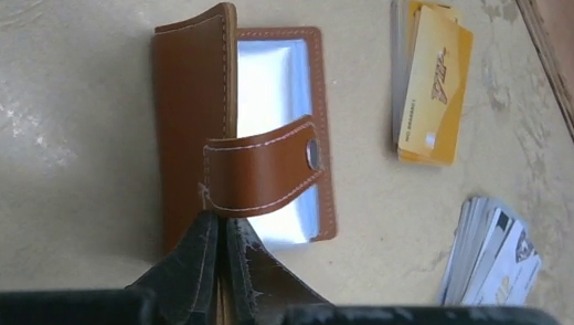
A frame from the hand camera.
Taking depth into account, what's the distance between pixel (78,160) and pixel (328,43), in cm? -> ~14.5 centimeters
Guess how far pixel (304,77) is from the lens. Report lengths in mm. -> ~234 millimeters
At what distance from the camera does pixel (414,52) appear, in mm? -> ~285 millimeters
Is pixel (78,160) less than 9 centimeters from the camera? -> Nope
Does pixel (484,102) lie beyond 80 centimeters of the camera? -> Nope
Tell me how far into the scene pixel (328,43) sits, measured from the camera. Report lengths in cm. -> ~26.1 centimeters
